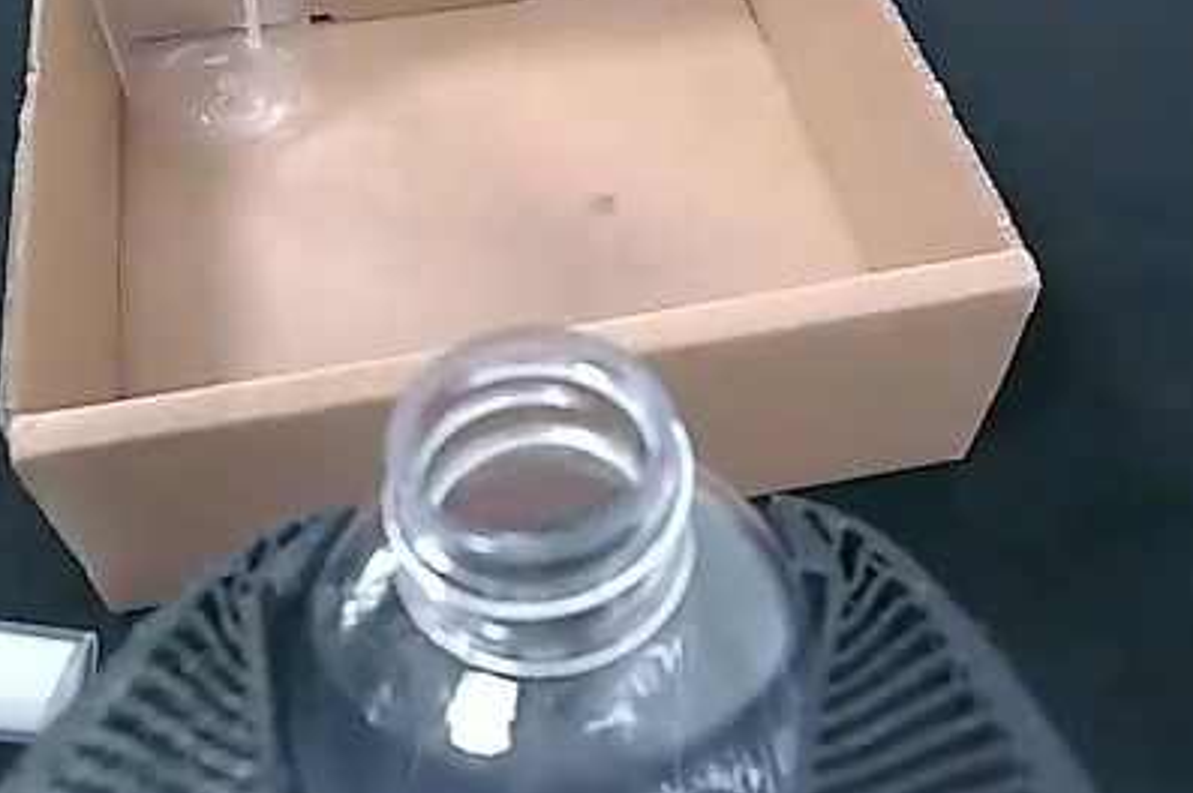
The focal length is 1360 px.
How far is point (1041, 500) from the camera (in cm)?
23.4
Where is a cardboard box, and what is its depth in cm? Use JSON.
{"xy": [635, 109], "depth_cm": 28.4}
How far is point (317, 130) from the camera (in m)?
0.28
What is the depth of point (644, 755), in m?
0.10
